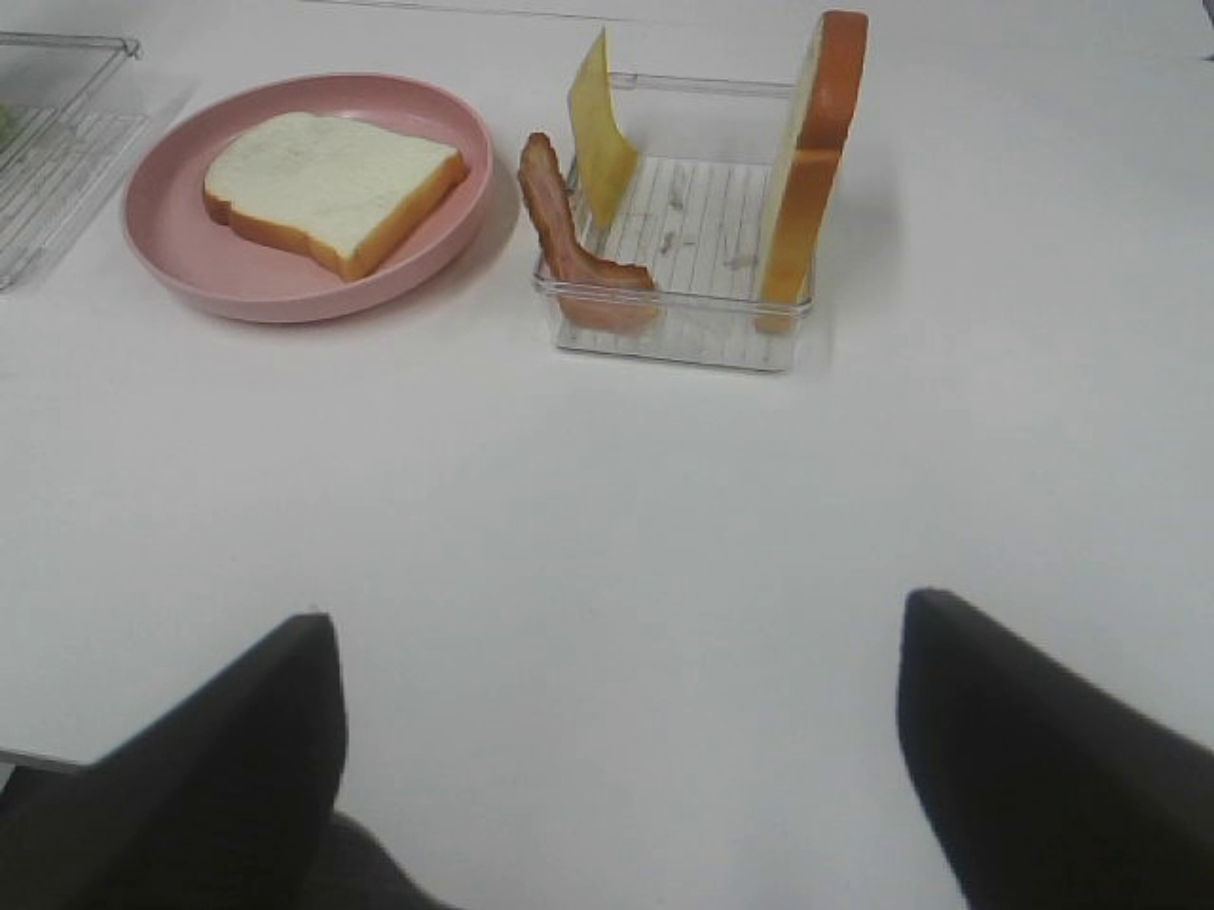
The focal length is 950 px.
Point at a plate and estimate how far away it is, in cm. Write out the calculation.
Position in the image: (234, 275)
Edges: (126, 229), (491, 168)
Size in the image = √((491 - 126)² + (229 - 168)²) = 370 px
Physical size ≈ 19.7 cm
Depth = focal length × physical size / size in the image = 950 × 19.7 / 370 = 50.6 cm
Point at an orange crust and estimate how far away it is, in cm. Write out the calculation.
Position in the image: (820, 152)
Edges: (793, 152), (837, 162)
Size in the image = √((837 - 793)² + (162 - 152)²) = 45 px
Physical size ≈ 1.9 cm
Depth = focal length × physical size / size in the image = 950 × 1.9 / 45 = 40.1 cm
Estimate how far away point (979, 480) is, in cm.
42.4
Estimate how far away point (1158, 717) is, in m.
0.354
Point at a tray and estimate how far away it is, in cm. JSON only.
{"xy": [706, 133], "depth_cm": 57.1}
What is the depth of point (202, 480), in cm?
43.7
